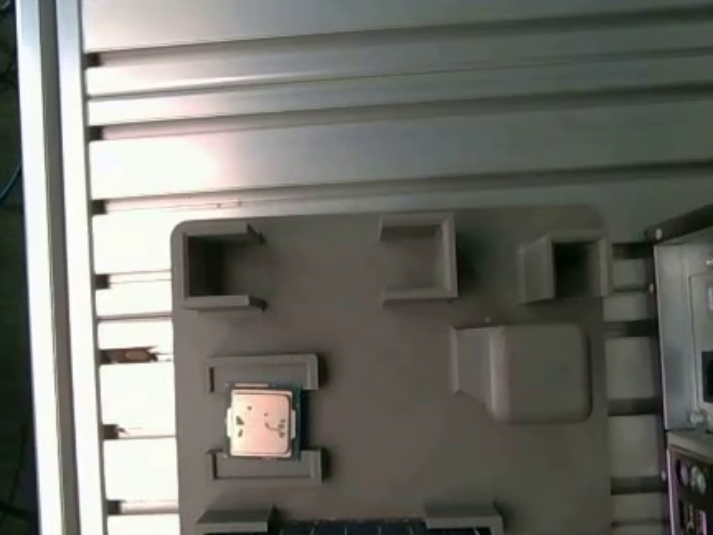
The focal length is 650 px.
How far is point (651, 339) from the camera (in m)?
0.330
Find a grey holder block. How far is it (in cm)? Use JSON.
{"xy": [566, 265], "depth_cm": 31.8}
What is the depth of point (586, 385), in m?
0.189
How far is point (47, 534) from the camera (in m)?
0.343
